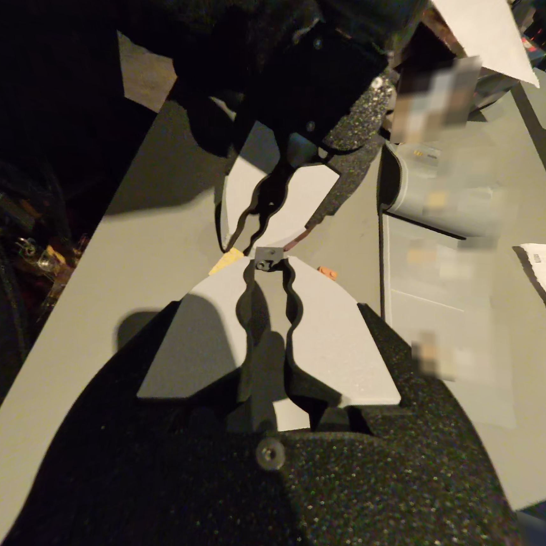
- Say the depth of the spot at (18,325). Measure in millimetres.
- ~144 millimetres
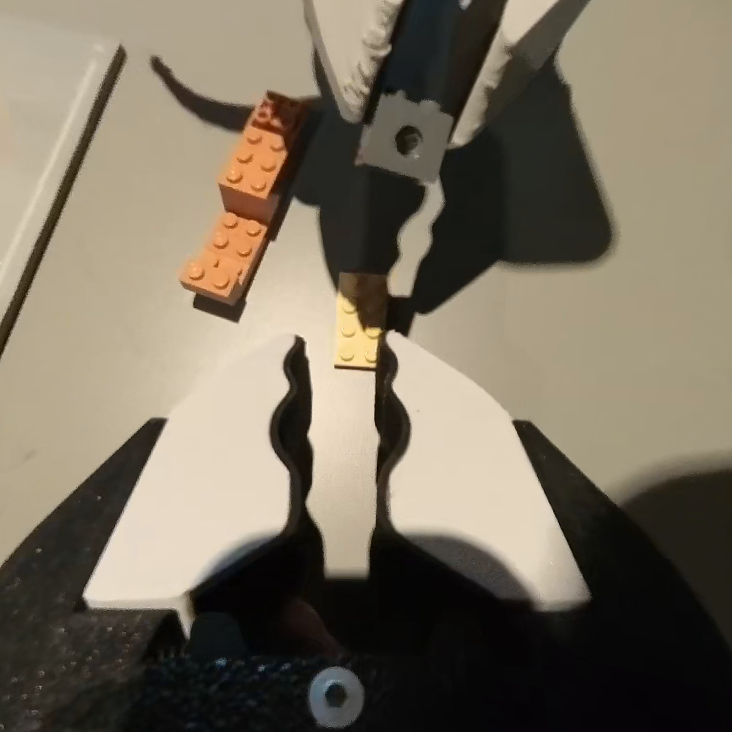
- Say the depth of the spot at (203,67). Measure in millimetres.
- ~177 millimetres
